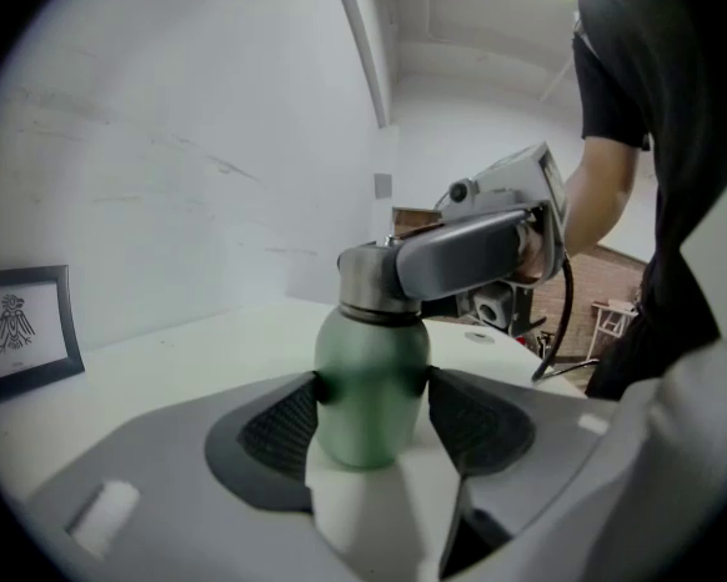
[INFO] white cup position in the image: Not in this picture.
